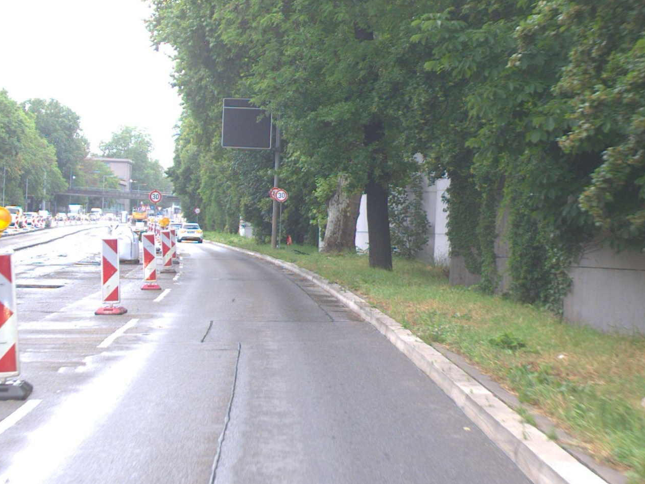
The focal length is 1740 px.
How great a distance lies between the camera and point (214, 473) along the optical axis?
10.6 meters

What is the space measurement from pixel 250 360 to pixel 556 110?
6.74 meters

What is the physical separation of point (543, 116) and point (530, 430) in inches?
535

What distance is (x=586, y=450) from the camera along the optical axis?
10.8 meters

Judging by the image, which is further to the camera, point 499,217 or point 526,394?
point 499,217

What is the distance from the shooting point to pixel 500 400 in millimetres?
13892

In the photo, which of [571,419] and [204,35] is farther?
[204,35]

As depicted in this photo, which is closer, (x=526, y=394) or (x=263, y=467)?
(x=263, y=467)

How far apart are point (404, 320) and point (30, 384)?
10.4 meters

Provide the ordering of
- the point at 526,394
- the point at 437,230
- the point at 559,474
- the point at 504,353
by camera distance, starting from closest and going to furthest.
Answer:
1. the point at 559,474
2. the point at 526,394
3. the point at 504,353
4. the point at 437,230

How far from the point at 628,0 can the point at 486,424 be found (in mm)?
4688

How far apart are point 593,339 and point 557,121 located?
3001mm

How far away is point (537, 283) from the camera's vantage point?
33.7 metres

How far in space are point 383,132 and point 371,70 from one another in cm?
219

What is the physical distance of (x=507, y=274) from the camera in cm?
3886

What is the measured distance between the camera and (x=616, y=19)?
16614mm

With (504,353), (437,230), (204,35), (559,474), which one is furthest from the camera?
(204,35)

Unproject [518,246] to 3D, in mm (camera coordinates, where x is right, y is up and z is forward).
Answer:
(4383, -96, 38798)

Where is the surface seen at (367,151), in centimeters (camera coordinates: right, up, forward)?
(126, 251, 4889)

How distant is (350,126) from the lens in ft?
161

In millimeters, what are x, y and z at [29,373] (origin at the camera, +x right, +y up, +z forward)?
(-2523, -1125, 14938)

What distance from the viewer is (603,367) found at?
657 inches

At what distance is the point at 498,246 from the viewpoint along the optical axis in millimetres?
43234
